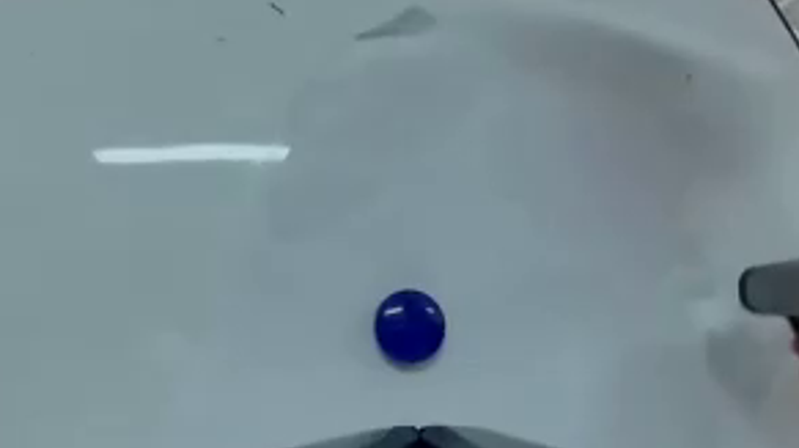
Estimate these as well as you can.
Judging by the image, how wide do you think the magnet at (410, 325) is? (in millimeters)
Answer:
27 mm.
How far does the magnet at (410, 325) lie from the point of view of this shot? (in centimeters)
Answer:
16.0 cm.
